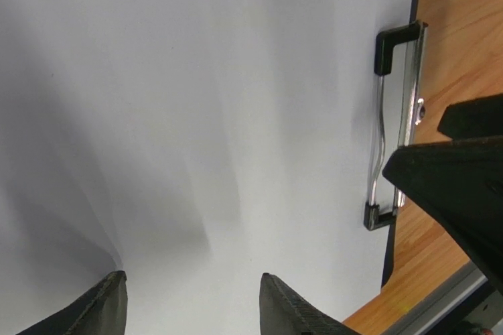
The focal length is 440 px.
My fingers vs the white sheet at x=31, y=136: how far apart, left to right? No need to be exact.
4 cm to the left.
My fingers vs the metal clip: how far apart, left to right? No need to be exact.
8 cm to the right.
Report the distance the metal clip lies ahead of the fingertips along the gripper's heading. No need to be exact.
Around 8 cm.
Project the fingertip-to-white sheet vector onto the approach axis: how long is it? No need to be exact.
Around 1 cm.
